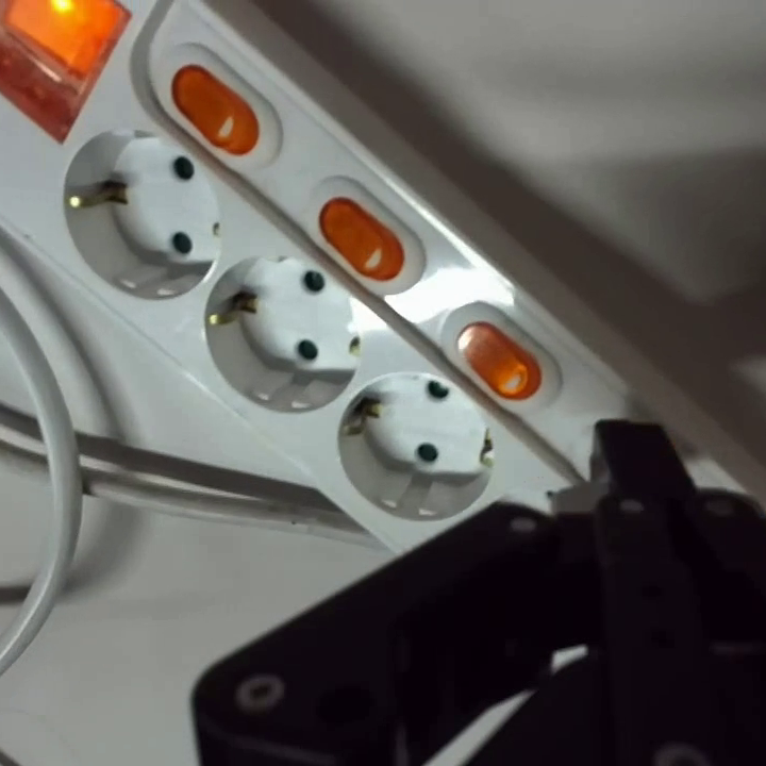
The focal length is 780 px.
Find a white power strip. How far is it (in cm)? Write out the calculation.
Position in the image: (330, 360)
Opposite edges: (171, 360), (372, 118)
Apparent size = sqrt((372 - 171)**2 + (360 - 118)**2) = 315 px
Physical size ~ 7.7 cm
Distance from the camera = focal length * physical size / apparent size = 780 * 7.7 / 315 = 19.1 cm
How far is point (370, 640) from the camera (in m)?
0.094
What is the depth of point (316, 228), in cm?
17.9
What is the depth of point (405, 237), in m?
0.176
